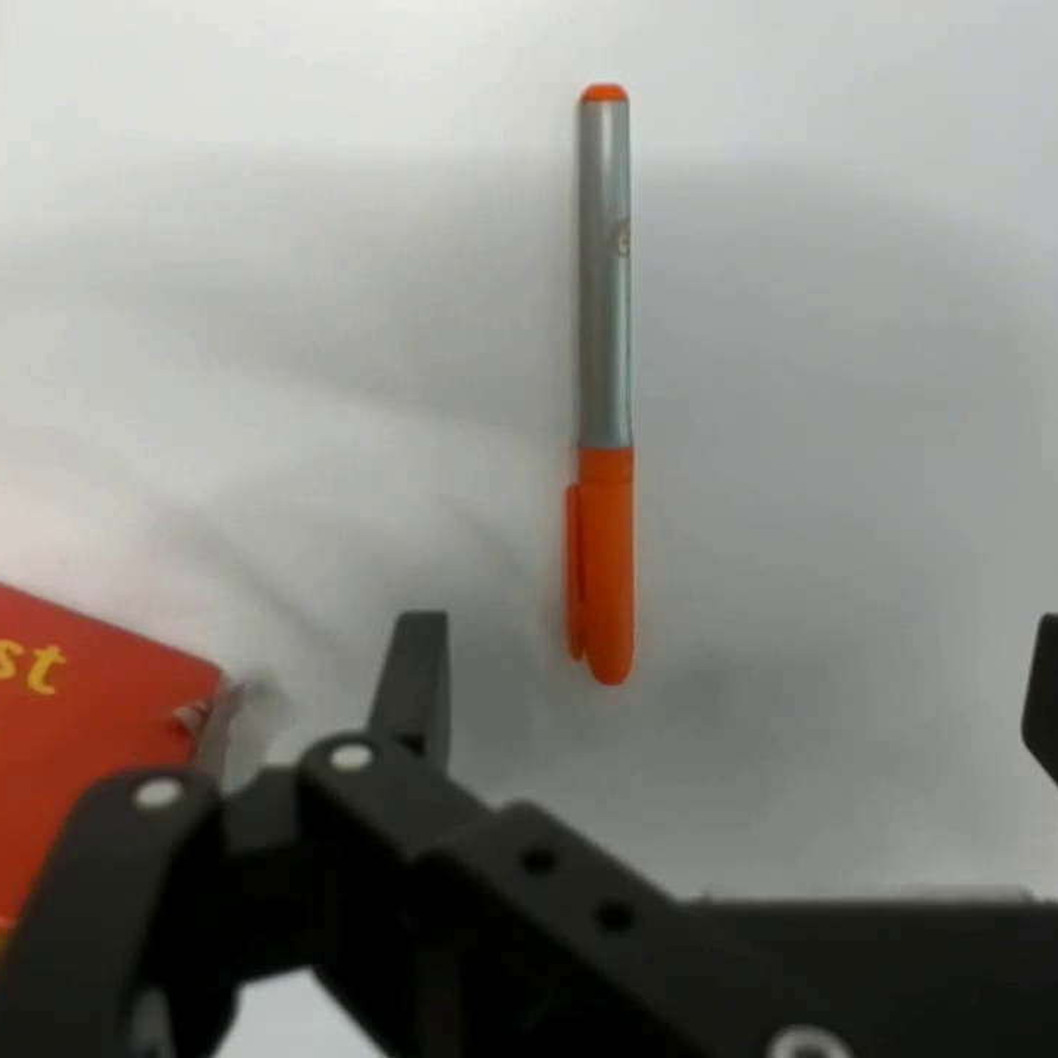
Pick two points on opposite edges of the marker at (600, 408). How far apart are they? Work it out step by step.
Physical span ≈ 13.9 cm
Endpoints: (600, 85), (600, 684)
Span in pixels = 684 - 85 = 599 px
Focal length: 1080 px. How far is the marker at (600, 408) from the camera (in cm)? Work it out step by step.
Distance from the camera = focal length · physical span / span in pixels = 1080 · 13.9 / 599 = 25.1 cm
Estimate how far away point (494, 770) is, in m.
0.290
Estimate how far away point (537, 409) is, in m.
0.248
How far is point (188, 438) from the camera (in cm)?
24.5
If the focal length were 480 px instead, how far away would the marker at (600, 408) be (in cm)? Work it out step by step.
Distance from the camera = focal length · physical span / span in pixels = 480 · 13.9 / 599 = 11.1 cm
